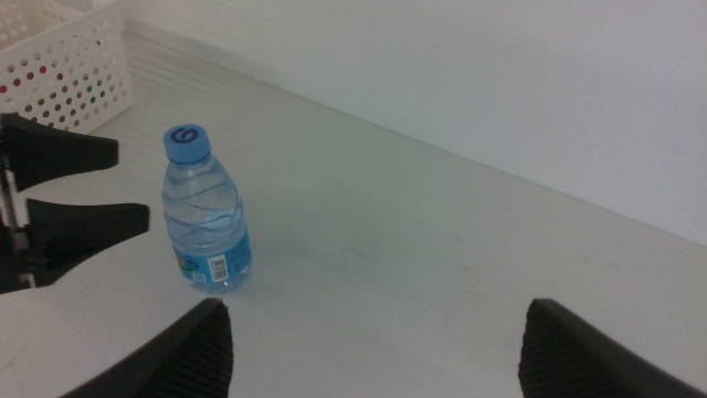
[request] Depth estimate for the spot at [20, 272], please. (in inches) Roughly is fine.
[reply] 11 in
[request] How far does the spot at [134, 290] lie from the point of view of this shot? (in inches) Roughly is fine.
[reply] 19 in
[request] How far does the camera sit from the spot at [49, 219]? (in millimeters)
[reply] 293 mm
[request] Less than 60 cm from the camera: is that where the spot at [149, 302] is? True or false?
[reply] true
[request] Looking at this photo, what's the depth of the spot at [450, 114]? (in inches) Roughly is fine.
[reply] 24 in
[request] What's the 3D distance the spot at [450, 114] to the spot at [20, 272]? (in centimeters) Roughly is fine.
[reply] 47 cm
